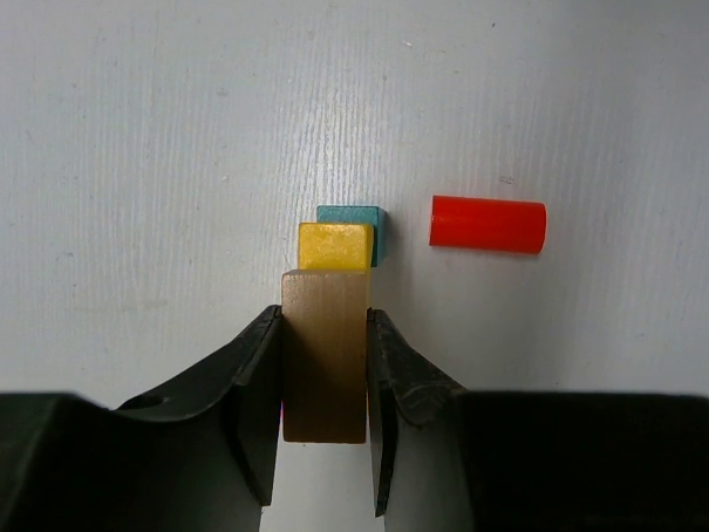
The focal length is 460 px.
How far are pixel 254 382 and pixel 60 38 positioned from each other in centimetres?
26.0

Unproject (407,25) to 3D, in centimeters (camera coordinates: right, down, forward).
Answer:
(2.6, -11.8, 22.5)

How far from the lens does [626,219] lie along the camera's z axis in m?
0.219

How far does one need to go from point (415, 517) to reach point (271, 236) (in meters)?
0.198

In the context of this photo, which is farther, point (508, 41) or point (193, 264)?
point (193, 264)

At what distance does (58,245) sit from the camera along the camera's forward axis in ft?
0.845

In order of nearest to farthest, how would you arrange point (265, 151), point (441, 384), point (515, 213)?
point (441, 384)
point (515, 213)
point (265, 151)

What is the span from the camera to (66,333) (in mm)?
261

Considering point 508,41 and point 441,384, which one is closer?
point 441,384

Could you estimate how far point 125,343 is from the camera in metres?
0.257

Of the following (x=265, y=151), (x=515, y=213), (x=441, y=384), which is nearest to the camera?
(x=441, y=384)

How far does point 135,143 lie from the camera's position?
24.7 cm

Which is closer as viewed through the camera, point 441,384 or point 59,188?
point 441,384

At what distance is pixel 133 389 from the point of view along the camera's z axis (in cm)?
25.8

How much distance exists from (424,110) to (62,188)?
20.4 cm

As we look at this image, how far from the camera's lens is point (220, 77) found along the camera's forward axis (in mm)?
239

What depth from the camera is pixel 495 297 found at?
22.9 cm

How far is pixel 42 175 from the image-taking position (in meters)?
0.256

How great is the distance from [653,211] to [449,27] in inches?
5.14

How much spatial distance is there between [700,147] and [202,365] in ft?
0.775

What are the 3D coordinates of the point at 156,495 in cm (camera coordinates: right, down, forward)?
(-2.3, 2.7, 5.2)

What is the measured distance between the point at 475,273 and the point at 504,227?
3.1 cm

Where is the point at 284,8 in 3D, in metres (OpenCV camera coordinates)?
(-0.036, -0.131, 0.232)
